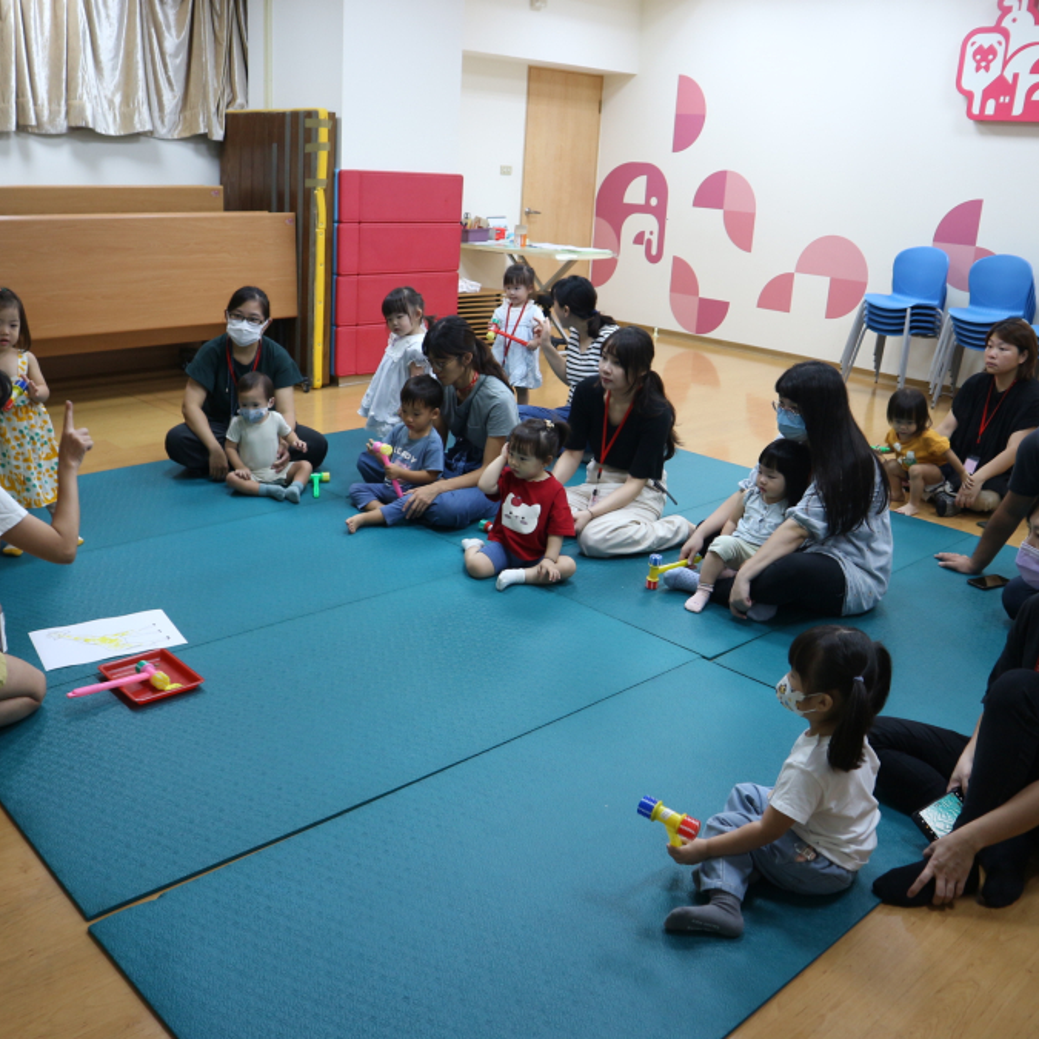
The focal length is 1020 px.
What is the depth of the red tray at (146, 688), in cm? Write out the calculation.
Opposite edges: (114, 695), (196, 672)
Physical span ≈ 24.8 cm
Span in the image = √((196 - 114)² + (695 - 672)²) = 85 px
Depth = focal length · physical span / span in the image = 1020 · 24.8 / 85 = 297.6 cm
